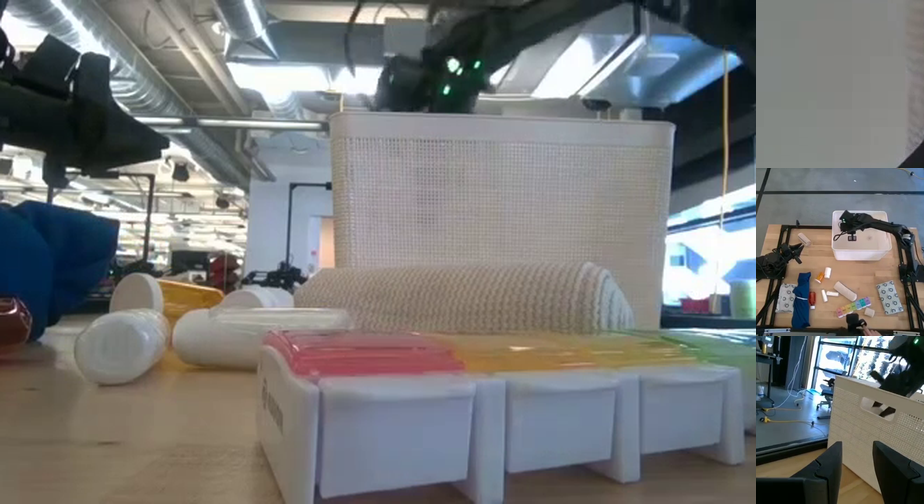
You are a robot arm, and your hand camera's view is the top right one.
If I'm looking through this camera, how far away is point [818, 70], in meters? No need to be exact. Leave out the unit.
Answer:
0.22
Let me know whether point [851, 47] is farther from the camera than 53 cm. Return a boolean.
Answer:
false
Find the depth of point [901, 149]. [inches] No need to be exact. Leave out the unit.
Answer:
9
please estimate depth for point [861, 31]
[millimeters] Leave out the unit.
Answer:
216
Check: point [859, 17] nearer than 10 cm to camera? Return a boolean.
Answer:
false
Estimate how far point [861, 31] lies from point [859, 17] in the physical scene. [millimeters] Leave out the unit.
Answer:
8
